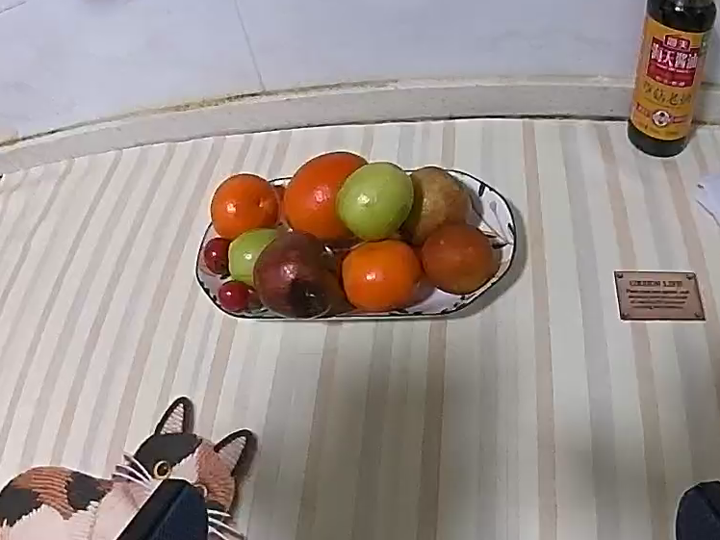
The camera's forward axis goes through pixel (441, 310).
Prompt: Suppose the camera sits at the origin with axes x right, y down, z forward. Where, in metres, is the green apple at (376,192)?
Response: (-0.045, -0.092, 0.427)

